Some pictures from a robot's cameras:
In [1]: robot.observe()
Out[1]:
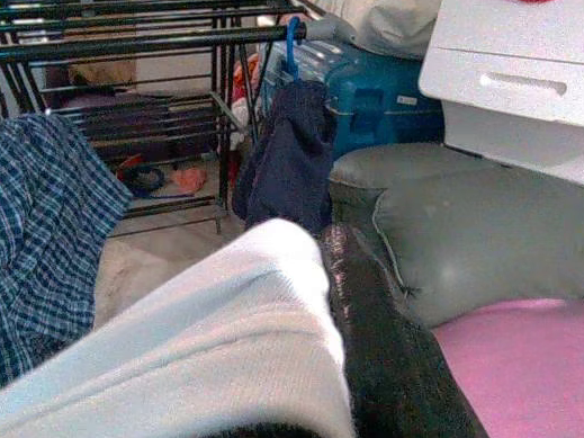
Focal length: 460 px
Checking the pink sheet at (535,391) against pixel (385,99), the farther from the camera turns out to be pixel (385,99).
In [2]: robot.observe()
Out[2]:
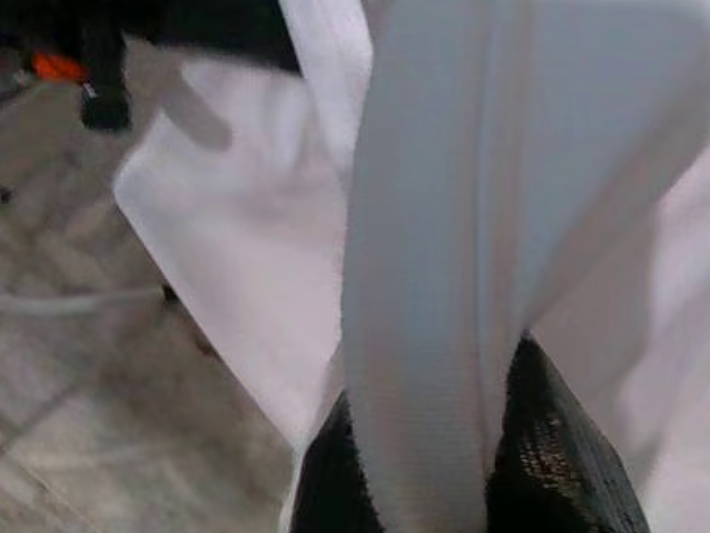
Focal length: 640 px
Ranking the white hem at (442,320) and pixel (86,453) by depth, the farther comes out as pixel (86,453).
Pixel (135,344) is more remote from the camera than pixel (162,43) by 78.8 centimeters.
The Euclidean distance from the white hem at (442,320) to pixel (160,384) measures 93.7 centimeters.
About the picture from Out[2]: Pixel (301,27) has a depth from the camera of 17.5 centimeters.
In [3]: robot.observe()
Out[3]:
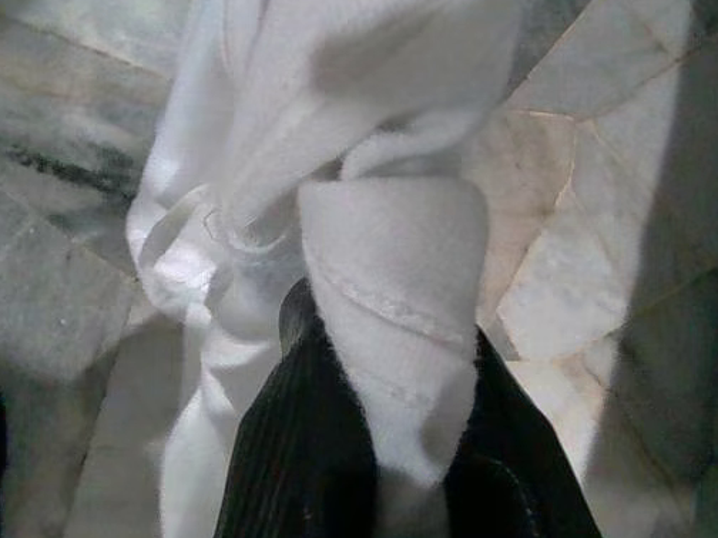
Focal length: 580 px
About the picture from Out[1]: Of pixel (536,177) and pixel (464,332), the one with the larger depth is pixel (536,177).
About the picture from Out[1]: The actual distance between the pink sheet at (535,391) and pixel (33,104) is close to 129.4 centimeters.
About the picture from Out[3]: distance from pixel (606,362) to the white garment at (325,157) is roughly 73.3 centimeters
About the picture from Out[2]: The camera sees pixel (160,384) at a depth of 93.8 centimeters.
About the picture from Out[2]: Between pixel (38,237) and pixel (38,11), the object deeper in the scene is pixel (38,237).
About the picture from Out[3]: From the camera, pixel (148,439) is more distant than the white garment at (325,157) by 52.9 centimeters.
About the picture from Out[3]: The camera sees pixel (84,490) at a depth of 58.4 centimeters.
